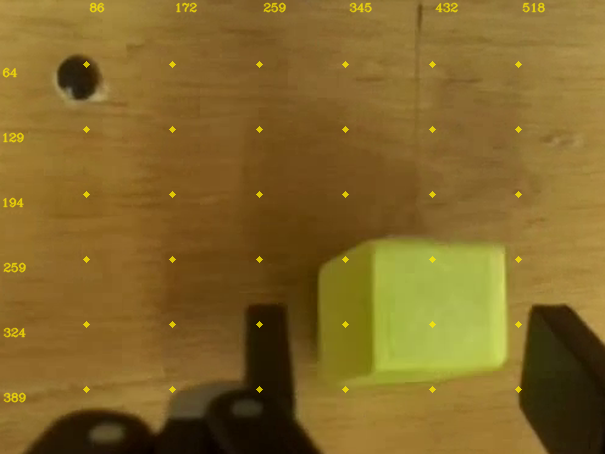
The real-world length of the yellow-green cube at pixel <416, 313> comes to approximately 43 mm.
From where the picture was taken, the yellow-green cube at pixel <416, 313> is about 188 mm away.
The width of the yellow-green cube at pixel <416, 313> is 31 mm.
